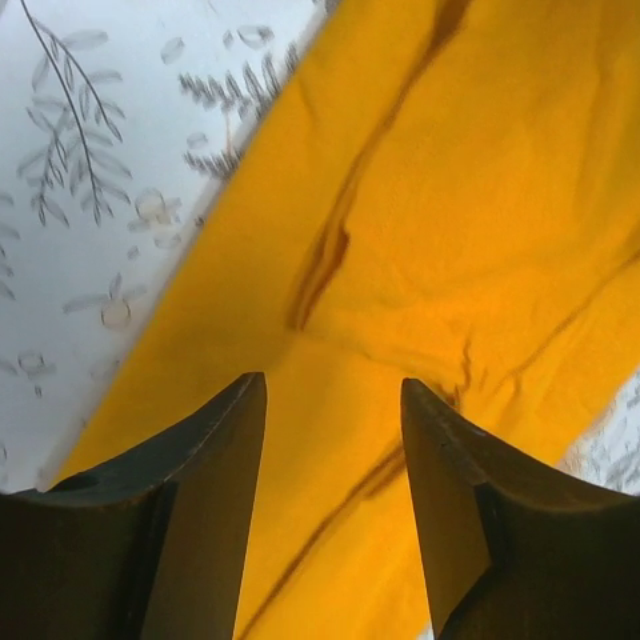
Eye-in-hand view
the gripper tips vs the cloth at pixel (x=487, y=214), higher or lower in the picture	lower
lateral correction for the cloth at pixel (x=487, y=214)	right
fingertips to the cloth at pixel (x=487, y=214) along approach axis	7cm
